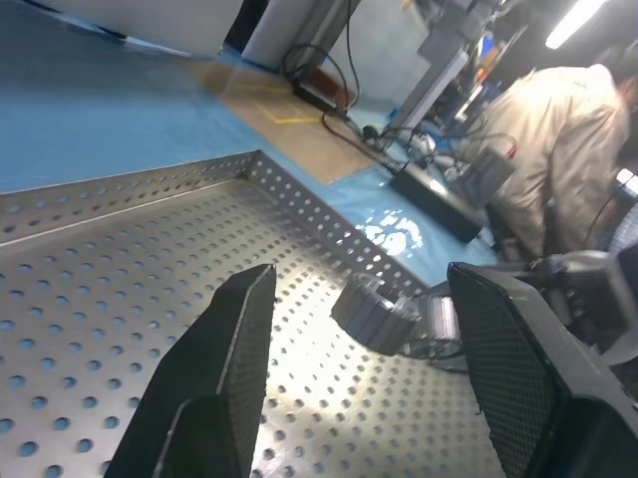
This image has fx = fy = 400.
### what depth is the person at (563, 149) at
110.3 cm

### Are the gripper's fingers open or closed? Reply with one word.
Open

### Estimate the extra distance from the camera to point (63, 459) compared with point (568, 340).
9.6 cm

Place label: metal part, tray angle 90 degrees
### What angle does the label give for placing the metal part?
The label gives an angle of 90 degrees.

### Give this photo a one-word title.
Workbench

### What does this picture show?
A gripper's two dark fingers reach over a perforated metal tray holding a grey metallic part, with a blue work surface and a person in light clothing behind.

